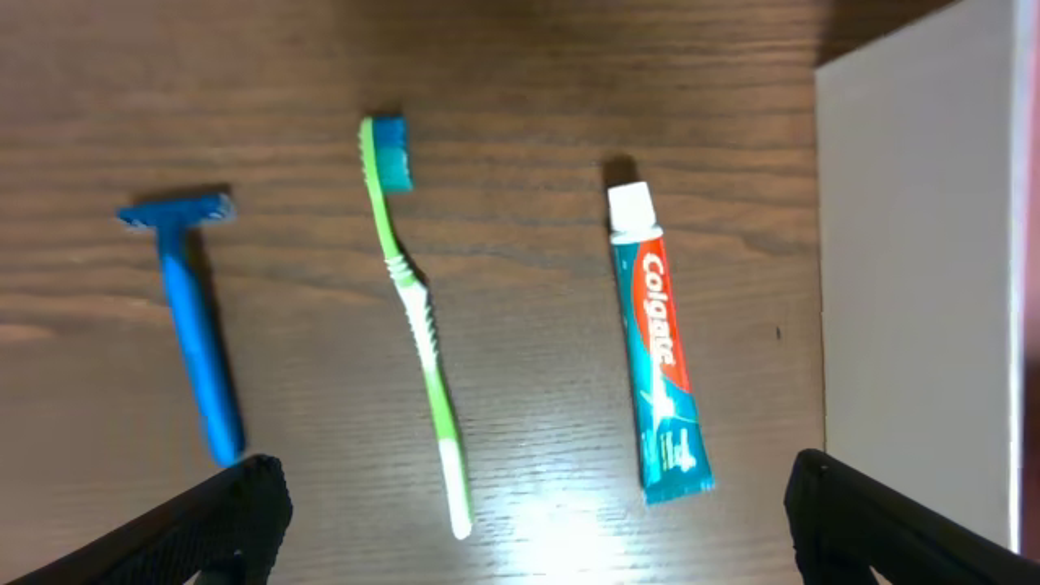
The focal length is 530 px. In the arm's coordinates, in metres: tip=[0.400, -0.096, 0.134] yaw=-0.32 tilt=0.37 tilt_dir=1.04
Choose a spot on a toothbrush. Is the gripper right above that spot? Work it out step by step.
Toothbrush: at (416, 309)
Where the gripper would land: (496, 338)
Offset right in the image ≈ -0.034 m
Offset up in the image ≈ 0.014 m
Image right, in the arm's axes = (cos(yaw), sin(yaw)) = (cos(-0.32), sin(-0.32)) = (0.949, -0.315)
Image up, in the arm's axes = (-sin(yaw), cos(yaw)) = (0.315, 0.949)
Move = offset right × image right + offset up × image up = -0.034 × (0.949, -0.315) + 0.014 × (0.315, 0.949) = (-0.028, 0.024) m
Goal = tip + move = (0.400, -0.096) + (-0.028, 0.024) = (0.372, -0.072) m
Distance to move = √((-0.028)² + 0.024²) = 0.037 m
Lined up (within 0.02 m)? 0.037 ≥ 0.02, so no
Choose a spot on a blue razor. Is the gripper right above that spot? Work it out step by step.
Blue razor: at (192, 319)
Where the gripper would land: (496, 338)
Offset right in the image ≈ -0.123 m
Offset up in the image ≈ 0.011 m
Image right, in the arm's axes = (cos(yaw), sin(yaw)) = (cos(-0.32), sin(-0.32)) = (0.949, -0.315)
Image up, in the arm's axes = (-sin(yaw), cos(yaw)) = (0.315, 0.949)
Move = offset right × image right + offset up × image up = -0.123 × (0.949, -0.315) + 0.011 × (0.315, 0.949) = (-0.113, 0.049) m
Goal = tip + move = (0.400, -0.096) + (-0.113, 0.049) = (0.287, -0.047) m
Distance to move = √((-0.113)² + 0.049²) = 0.123 m
Lined up (within 0.02 m)? 0.123 ≥ 0.02, so no
